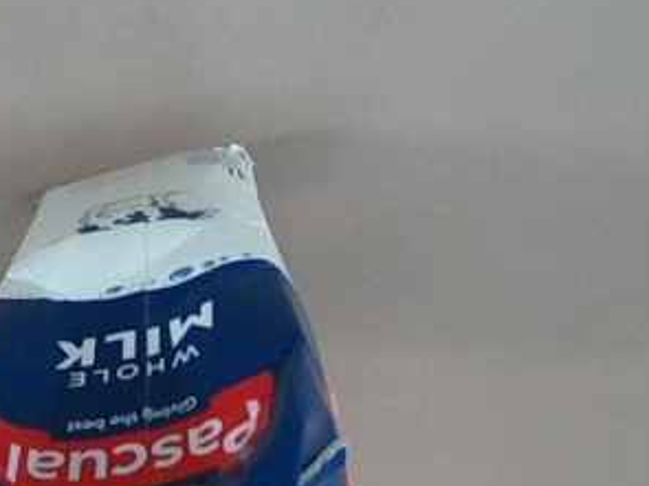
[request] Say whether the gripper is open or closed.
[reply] Can't tell; no gripper is visible.
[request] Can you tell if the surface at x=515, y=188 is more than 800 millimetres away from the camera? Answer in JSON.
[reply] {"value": false}
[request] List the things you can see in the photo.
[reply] A carton on a plain greyish surface.
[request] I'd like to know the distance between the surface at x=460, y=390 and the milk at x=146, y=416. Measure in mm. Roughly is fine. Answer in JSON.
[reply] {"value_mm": 246}
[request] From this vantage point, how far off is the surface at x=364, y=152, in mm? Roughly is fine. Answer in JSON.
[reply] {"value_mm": 343}
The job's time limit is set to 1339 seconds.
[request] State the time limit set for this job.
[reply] 1339 seconds
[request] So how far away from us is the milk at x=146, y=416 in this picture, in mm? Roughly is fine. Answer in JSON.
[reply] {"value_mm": 151}
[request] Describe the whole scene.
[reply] A blue, white and red Pascual whole milk carton appears upside down at the lower left, cut off by the photo's edge. It has a small cow drawing on its white part. The rest of the view is a plain greyish surface with nothing else on it.
